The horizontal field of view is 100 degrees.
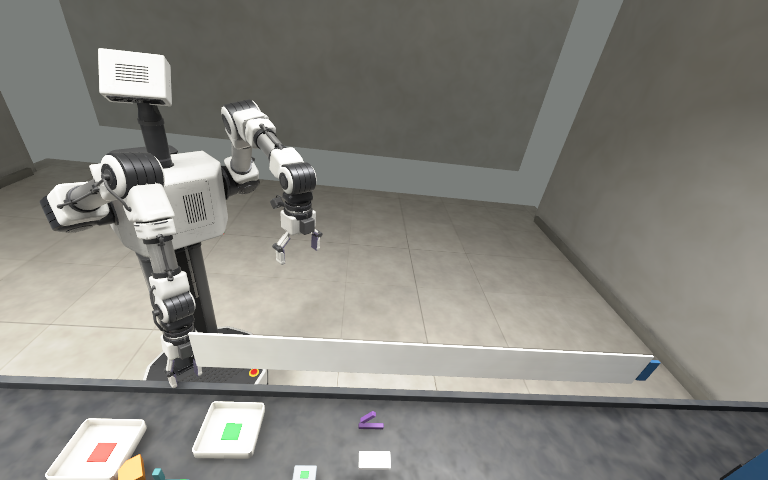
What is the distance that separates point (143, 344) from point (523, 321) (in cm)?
264.7

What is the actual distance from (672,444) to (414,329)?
1.57m

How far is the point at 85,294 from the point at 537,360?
9.358 ft

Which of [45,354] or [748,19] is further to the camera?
[748,19]

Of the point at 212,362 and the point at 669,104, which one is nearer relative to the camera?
the point at 212,362

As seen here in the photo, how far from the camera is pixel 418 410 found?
35.39 inches

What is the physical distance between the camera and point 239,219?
11.023ft

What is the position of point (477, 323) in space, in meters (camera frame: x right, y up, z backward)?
(0.719, -0.642, -2.499)

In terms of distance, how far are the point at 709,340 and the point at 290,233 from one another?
2.80 metres

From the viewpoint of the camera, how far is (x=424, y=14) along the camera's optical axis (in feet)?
15.41

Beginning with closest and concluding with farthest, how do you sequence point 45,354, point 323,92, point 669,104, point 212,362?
point 212,362
point 45,354
point 669,104
point 323,92

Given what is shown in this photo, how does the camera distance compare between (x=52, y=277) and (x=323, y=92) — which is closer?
(x=52, y=277)

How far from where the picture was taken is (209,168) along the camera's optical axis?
1.10 meters

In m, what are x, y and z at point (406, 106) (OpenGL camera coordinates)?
(0.370, 2.198, -5.349)

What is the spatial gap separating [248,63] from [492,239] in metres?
4.41

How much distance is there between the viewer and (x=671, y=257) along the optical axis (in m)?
2.43

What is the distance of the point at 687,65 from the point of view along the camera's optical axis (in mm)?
2429

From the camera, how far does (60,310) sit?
83.53 inches

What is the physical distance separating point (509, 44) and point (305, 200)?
5.49m

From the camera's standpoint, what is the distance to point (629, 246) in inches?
110.36

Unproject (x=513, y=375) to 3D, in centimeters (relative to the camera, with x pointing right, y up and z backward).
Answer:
(35.7, -37.3, -89.5)

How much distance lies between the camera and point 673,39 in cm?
255.7

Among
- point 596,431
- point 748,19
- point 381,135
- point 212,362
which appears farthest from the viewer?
point 381,135
